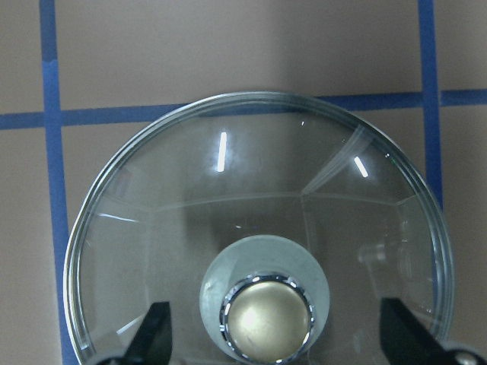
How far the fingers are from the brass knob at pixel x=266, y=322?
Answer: My estimate: 6 millimeters.
